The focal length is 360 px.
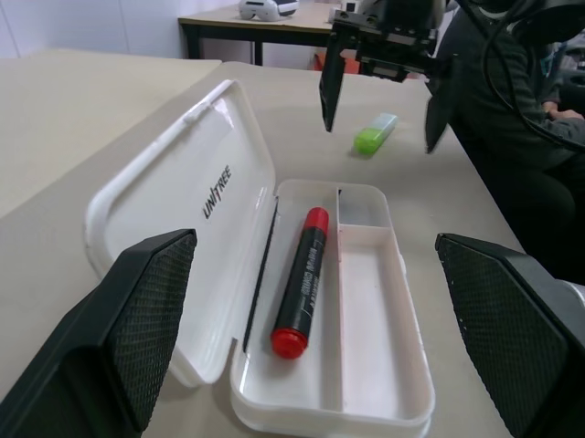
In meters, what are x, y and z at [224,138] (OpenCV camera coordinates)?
(-0.041, -0.050, 0.218)

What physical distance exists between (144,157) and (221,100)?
107 mm

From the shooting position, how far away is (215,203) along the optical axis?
0.190 m

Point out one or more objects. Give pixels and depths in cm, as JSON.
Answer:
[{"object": "green marker", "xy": [377, 133], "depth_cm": 41.0}]

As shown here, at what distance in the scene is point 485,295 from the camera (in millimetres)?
76

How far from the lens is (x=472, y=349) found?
0.267 ft

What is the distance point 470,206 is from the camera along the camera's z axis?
30.9cm

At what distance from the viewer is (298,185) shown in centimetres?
31.4

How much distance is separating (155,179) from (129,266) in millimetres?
74

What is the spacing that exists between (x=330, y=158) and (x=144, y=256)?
0.319 meters

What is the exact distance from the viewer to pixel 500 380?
0.071m

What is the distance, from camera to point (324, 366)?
18.0 cm

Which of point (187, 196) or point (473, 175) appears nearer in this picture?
point (187, 196)

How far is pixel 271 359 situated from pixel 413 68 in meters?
0.219

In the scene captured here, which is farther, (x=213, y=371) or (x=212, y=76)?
(x=212, y=76)

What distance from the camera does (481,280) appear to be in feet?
0.257

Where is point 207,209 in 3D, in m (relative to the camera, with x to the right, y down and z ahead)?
(-0.042, -0.006, 0.180)

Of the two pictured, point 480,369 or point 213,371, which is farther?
point 213,371
